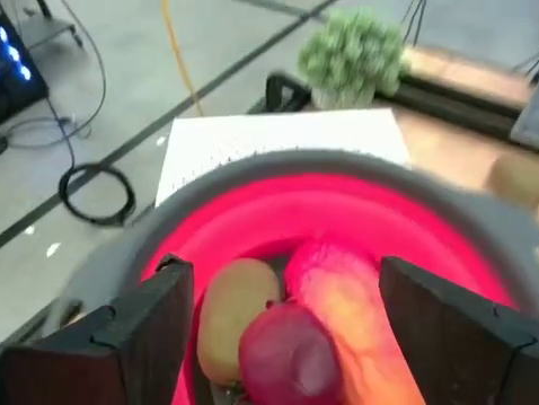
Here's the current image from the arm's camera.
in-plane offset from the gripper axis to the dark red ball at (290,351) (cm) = 0.5 to the right, 4.7 down
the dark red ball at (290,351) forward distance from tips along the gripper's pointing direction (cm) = 1.8
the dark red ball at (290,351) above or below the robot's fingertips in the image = below
